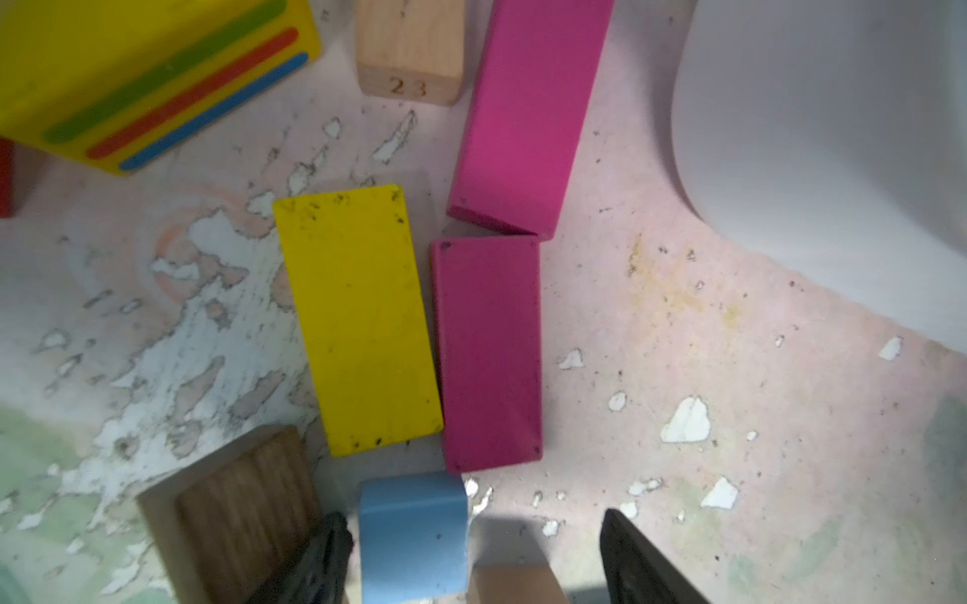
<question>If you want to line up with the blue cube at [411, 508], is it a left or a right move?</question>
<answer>Easy: left.</answer>
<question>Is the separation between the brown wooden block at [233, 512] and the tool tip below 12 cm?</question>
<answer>Yes.</answer>
